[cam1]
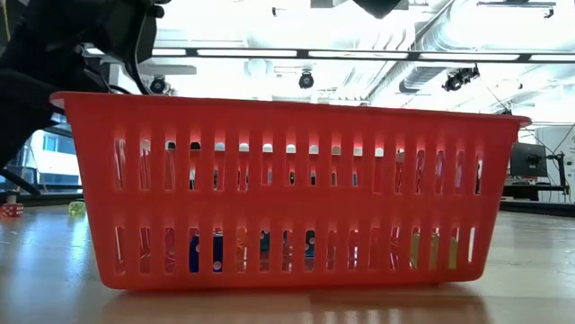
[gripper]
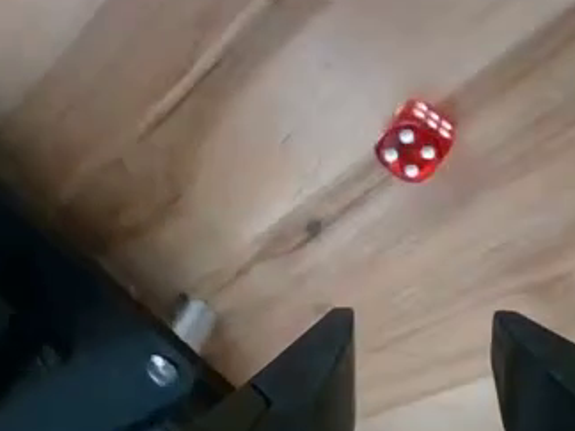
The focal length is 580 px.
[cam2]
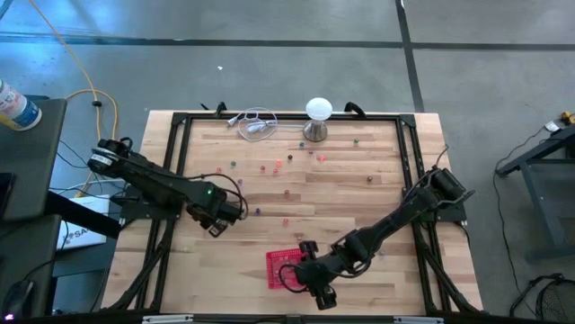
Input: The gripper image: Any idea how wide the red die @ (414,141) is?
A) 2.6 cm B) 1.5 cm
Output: B
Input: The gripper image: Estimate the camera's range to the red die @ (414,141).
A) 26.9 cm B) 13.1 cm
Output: B
